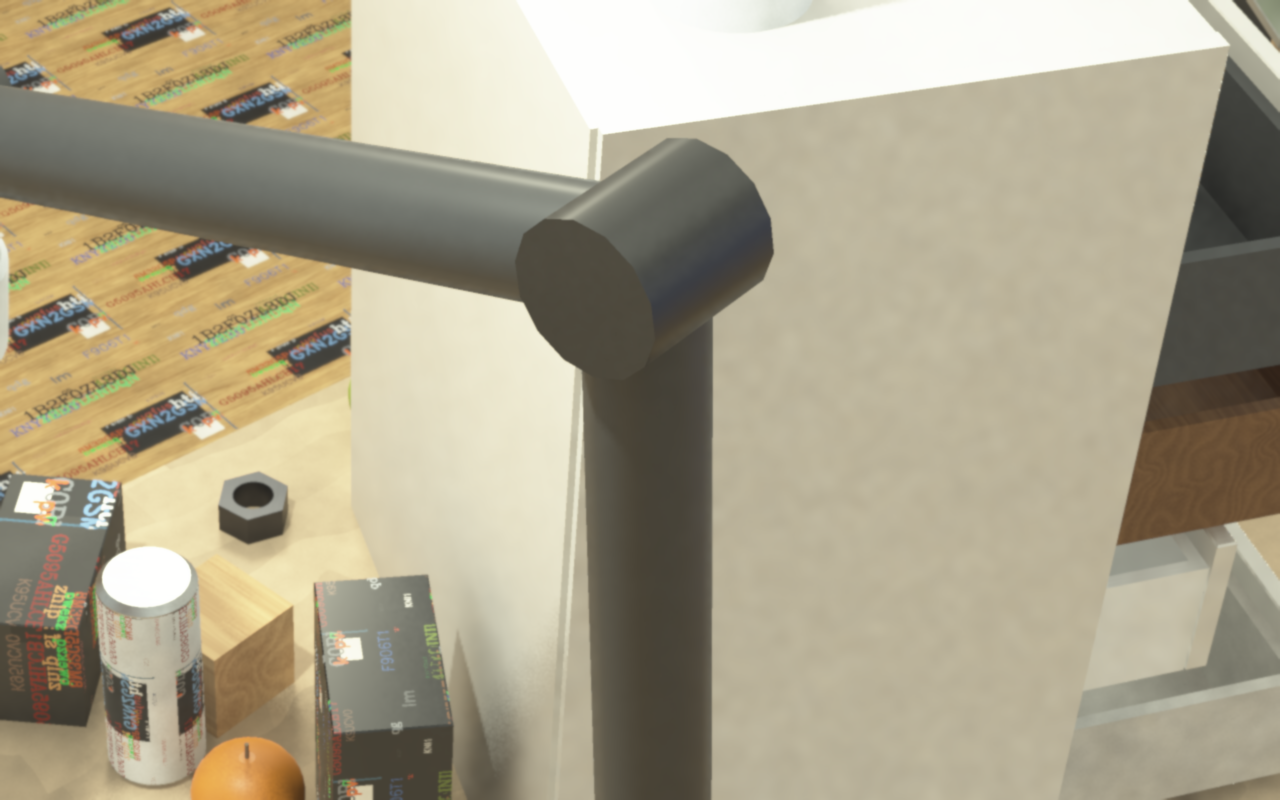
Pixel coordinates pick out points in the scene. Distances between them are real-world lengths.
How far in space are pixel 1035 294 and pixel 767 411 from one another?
13.1 cm

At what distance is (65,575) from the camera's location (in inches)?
62.32

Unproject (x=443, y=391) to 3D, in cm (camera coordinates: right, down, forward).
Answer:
(-10.0, -0.4, 147.2)

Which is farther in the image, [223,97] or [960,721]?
[223,97]

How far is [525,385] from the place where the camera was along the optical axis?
4.313ft

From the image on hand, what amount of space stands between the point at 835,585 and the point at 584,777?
15.4 cm

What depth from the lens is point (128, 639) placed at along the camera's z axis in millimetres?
1495

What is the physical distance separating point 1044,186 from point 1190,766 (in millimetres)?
463

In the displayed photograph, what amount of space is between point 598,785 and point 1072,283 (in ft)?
1.155

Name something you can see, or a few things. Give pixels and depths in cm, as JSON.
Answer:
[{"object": "box", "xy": [53, 594], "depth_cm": 157.1}, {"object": "nut", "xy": [253, 496], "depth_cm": 174.3}]

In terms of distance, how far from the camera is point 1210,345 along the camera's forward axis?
1.375m

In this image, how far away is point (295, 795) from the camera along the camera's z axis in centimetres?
151.8

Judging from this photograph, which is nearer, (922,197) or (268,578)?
(922,197)

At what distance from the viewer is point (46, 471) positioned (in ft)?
10.405

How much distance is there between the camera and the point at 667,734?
1056 millimetres

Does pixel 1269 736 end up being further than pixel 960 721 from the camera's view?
Yes

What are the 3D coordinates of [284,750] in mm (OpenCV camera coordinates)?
(-189, 186, 1532)

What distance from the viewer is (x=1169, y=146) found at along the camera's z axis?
125.8cm
